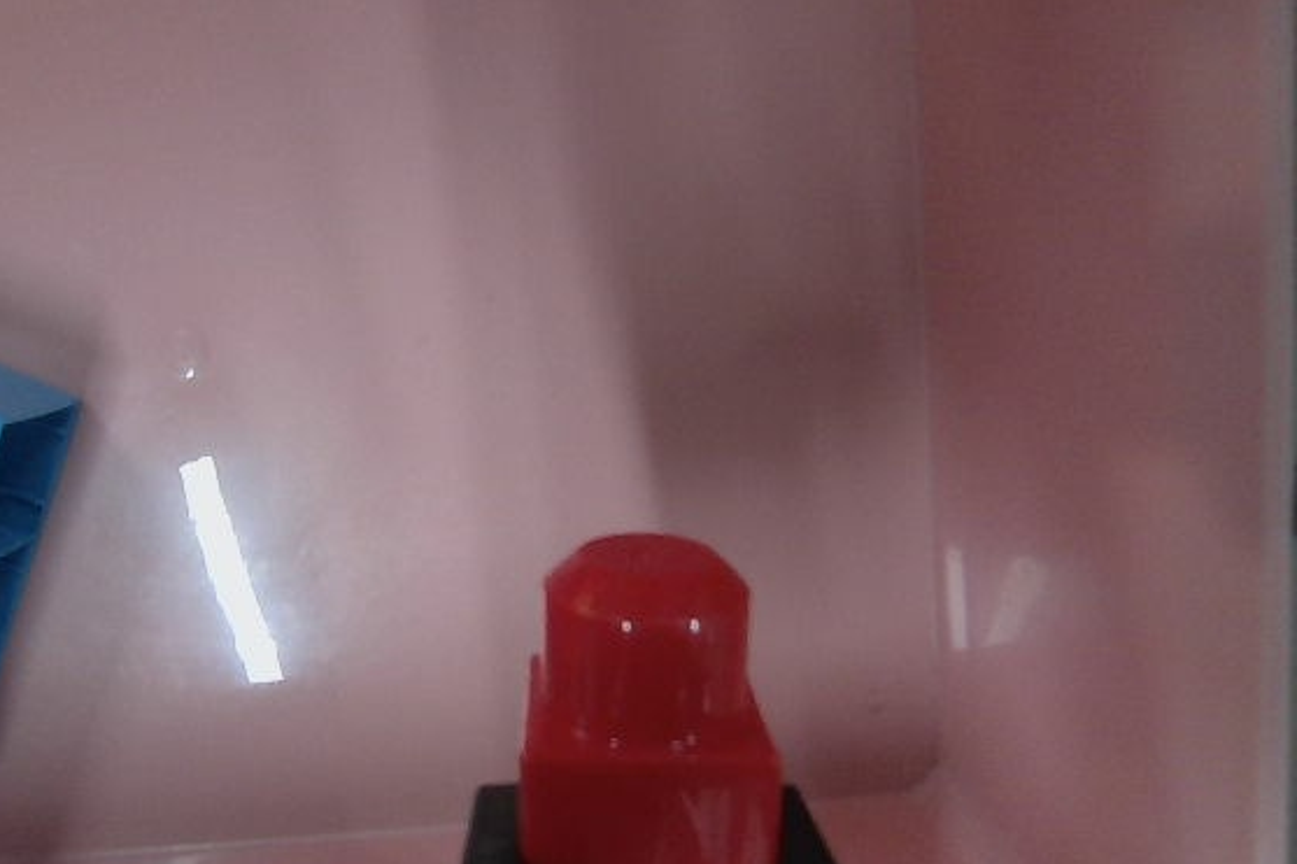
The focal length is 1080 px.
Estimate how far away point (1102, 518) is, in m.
0.165
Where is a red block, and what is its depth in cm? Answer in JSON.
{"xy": [648, 762], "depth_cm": 13.0}
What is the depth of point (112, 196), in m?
0.220
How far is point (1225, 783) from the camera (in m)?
0.139
